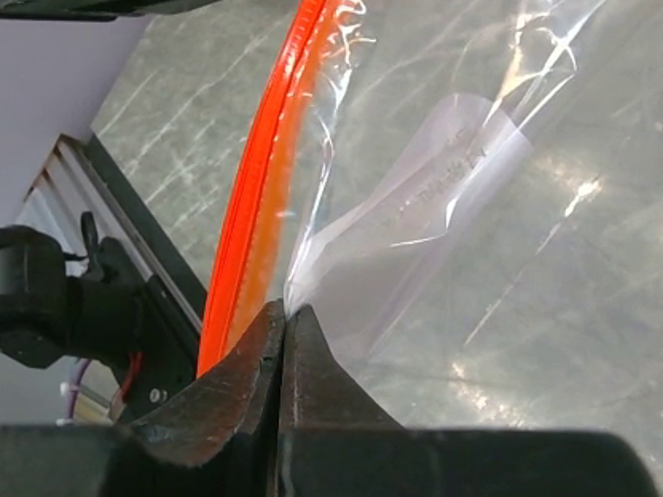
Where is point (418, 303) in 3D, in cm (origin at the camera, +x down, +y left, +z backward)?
(3.2, -5.0, -36.8)

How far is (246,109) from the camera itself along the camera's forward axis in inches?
20.29

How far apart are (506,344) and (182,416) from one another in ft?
0.89

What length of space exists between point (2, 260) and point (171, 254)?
144 mm

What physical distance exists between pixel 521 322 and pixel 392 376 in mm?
82

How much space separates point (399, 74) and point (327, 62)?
0.963 feet

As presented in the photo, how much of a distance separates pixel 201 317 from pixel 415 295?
0.19 m

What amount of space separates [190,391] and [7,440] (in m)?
0.06

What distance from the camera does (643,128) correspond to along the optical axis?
1.029ft

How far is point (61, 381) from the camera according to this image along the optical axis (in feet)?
1.91

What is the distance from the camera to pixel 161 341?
49.1 cm

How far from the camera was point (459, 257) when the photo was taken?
0.36 metres

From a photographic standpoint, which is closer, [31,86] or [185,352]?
[185,352]

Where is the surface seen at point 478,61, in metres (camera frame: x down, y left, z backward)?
(-0.114, -0.090, -0.383)

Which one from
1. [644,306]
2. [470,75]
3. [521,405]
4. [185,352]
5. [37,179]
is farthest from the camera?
[37,179]

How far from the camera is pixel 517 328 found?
12.91 inches

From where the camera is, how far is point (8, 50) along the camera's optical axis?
2.050 ft

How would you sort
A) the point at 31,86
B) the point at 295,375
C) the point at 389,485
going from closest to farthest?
the point at 389,485 < the point at 295,375 < the point at 31,86

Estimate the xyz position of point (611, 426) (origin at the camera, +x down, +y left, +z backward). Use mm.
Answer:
(81, -127, -289)

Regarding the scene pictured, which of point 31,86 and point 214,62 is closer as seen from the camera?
point 214,62

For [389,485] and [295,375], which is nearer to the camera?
[389,485]

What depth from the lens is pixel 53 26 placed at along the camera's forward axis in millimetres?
637

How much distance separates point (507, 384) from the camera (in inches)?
12.73
